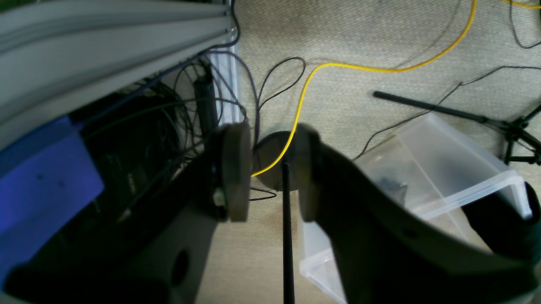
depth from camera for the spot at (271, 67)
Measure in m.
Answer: 0.604 metres
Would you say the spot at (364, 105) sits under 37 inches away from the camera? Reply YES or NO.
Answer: YES
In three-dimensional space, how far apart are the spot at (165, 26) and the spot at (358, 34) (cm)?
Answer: 48.0 centimetres
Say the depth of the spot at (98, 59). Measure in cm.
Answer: 15.4 centimetres
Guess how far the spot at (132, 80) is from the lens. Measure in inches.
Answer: 7.5 inches
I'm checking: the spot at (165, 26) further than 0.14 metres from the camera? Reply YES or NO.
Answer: YES
